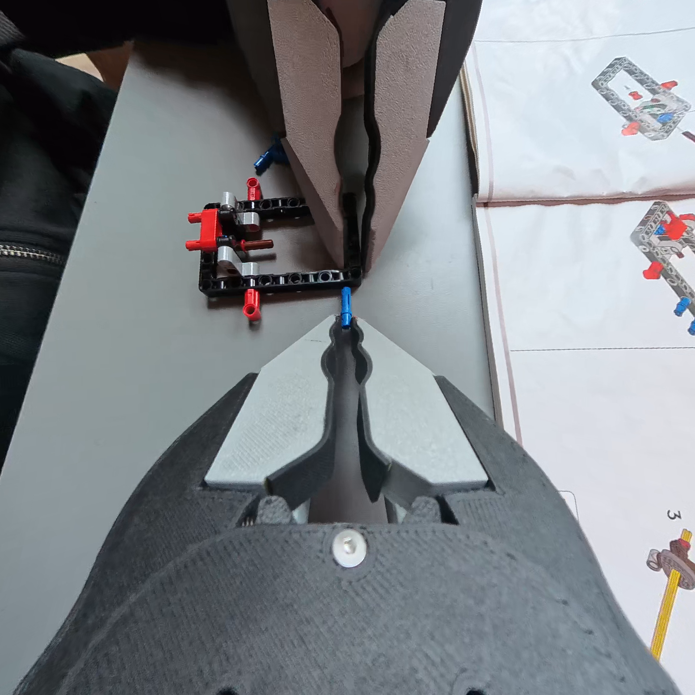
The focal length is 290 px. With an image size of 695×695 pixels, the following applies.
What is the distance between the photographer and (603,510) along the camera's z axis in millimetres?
124

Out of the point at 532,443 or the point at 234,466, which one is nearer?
the point at 234,466

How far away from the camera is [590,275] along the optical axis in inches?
5.86

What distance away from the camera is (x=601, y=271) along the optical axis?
0.489ft

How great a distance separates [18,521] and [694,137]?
0.399 metres

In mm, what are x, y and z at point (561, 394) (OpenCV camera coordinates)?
(100, 22, 136)

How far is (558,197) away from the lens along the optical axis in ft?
0.516

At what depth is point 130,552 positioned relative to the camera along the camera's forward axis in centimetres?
5.2

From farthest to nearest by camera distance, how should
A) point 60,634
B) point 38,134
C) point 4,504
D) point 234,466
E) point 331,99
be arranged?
point 38,134 > point 4,504 > point 331,99 > point 234,466 > point 60,634

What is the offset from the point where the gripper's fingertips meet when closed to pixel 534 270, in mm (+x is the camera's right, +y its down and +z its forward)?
(98, -26, -1)

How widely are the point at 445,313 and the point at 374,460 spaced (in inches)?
4.17

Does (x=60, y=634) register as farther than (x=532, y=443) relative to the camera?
No

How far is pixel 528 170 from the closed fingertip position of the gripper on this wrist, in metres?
0.130

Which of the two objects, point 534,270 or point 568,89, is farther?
point 568,89

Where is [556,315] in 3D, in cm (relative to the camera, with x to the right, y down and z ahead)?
(10.4, -1.6, 14.6)

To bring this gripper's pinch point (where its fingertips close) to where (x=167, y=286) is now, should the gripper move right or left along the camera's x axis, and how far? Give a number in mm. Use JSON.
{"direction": "left", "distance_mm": 104}

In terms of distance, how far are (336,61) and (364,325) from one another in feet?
0.331

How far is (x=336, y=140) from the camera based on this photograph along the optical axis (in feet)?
0.614

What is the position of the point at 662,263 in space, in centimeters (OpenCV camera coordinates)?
(15.9, -4.2, 14.7)

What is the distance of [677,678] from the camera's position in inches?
4.28

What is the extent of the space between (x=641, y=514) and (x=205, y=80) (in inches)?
13.97

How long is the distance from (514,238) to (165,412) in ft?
0.678

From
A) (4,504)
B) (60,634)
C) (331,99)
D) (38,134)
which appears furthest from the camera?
(38,134)

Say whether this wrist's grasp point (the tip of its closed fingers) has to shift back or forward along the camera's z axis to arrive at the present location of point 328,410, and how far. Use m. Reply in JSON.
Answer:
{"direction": "back", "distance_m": 0.070}

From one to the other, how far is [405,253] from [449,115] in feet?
0.335

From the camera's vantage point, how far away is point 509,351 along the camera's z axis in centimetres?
14.3

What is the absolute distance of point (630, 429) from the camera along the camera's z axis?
131 mm
